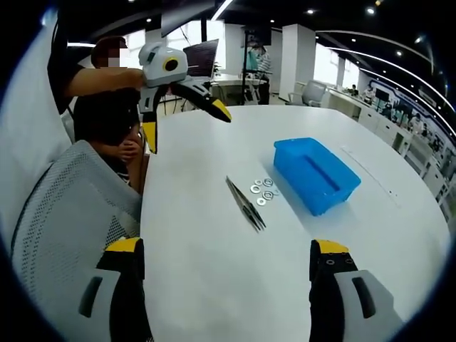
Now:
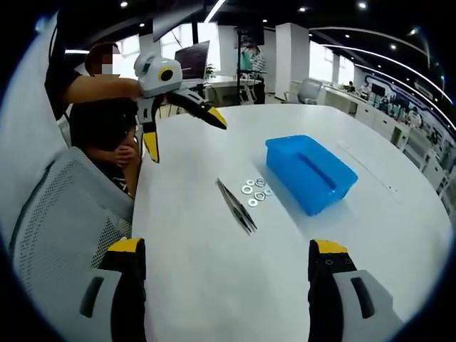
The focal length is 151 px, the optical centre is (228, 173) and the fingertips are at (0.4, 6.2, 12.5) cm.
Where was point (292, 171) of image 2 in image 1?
[300, 172]
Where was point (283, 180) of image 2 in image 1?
[290, 181]
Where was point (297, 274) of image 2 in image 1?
[298, 274]
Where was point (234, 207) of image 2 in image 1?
[243, 205]
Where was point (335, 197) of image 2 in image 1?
[339, 199]
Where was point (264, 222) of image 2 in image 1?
[272, 221]
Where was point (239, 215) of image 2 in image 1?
[249, 213]
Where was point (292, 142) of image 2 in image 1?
[299, 145]
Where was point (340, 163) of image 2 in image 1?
[345, 166]
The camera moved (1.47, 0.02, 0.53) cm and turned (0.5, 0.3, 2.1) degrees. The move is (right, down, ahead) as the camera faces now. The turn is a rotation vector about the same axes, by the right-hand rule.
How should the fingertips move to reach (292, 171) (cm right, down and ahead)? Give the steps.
Same point in image 1: (300, 172)
Lens distortion: small
Without the rotation = (300, 172) rotated by (-0.5, -0.3, -2.1) degrees = (299, 171)
Shift in x = 299 − 292 = 7 px, too small to triangulate
Depth by eye ≈ 23.2 cm
Right of the camera ≈ 10.4 cm
Down from the camera ≈ -0.4 cm
From the fingertips = (right, down, depth) − fingertips = (10.4, -0.4, 23.2) − (0.4, 6.2, 12.5) = (10.0, -6.6, 10.7) cm
Is that point where the fingertips would close? no
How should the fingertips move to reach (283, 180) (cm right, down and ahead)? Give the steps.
Same point in image 1: (290, 181)
Lens distortion: small
Without the rotation = (290, 181) rotated by (-0.5, -0.3, -2.1) degrees = (289, 180)
Shift in x = 289 − 283 = 6 px, too small to triangulate
Depth by eye ≈ 26.4 cm
Right of the camera ≈ 10.1 cm
Down from the camera ≈ 1.2 cm
From the fingertips = (right, down, depth) − fingertips = (10.1, 1.2, 26.4) − (0.4, 6.2, 12.5) = (9.7, -5.0, 13.9) cm
Is that point where the fingertips would close? no
